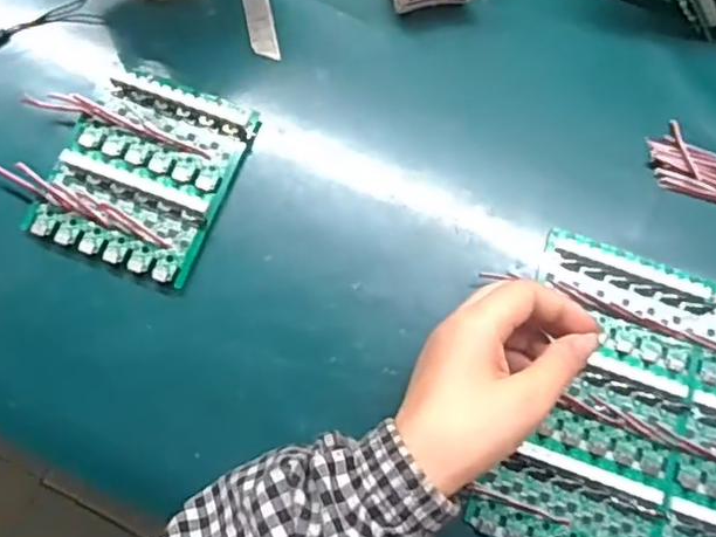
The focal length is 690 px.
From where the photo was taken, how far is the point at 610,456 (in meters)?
0.403

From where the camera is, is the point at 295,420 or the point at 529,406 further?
the point at 295,420

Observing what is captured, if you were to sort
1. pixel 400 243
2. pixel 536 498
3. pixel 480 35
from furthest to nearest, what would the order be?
pixel 480 35 → pixel 400 243 → pixel 536 498

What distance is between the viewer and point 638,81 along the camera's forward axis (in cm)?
46.6

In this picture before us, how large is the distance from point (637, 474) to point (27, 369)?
360mm

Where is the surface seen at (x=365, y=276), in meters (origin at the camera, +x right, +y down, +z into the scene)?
(0.004, 0.005, 0.433)

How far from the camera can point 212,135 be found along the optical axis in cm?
44.1

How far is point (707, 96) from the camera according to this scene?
1.518 ft

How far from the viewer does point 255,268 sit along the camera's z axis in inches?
17.04

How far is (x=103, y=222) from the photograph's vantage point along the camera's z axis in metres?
0.424

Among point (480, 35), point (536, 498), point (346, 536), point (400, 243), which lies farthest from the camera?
point (480, 35)

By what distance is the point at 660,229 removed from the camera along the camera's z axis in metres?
0.453

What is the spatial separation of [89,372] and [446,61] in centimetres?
30.9

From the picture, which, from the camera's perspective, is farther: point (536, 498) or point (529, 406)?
point (536, 498)

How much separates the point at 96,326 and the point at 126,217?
0.226 ft

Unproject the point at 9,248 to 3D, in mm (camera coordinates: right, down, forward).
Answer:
(-212, -12, 422)

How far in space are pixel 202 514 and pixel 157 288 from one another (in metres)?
0.134

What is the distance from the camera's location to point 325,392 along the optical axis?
1.345 ft

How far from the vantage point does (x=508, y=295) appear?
1.150ft

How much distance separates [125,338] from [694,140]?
1.264ft

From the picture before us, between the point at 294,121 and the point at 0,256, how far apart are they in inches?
7.95

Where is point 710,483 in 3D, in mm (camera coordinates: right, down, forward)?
(202, 124, 399)

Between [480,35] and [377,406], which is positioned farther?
[480,35]
